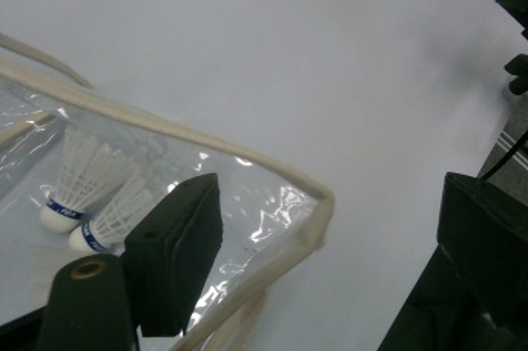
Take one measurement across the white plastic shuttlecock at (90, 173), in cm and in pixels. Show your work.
Real span ≈ 6.6 cm
Endpoints: (75, 226), (100, 142)
Span in the image = √((100 - 75)² + (226 - 142)²) = 88 px
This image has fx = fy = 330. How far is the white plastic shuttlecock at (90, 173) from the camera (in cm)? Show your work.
Distance from the camera = focal length · real span / span in the image = 330 · 6.6 / 88 = 24.8 cm
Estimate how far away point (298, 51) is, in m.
0.401
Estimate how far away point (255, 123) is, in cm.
35.4
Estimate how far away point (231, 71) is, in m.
0.364
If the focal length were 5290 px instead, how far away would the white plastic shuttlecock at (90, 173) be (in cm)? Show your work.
Distance from the camera = focal length · real span / span in the image = 5290 · 6.6 / 88 = 396.8 cm
